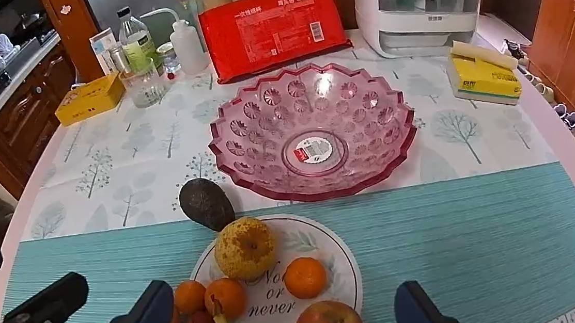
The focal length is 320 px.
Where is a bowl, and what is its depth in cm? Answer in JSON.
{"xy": [313, 131], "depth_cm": 49.3}
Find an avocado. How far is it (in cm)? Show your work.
Location: (204, 202)
Edge pixels: (190, 219), (222, 190)
Span in pixels = √((222 - 190)² + (219 - 190)²) = 43 px
Actual span ≈ 5.6 cm
Distance from the camera = focal length × actual span / span in pixels = 320 × 5.6 / 43 = 41.7 cm
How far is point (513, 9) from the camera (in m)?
1.921
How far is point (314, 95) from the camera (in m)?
0.501
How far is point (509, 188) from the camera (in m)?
0.376
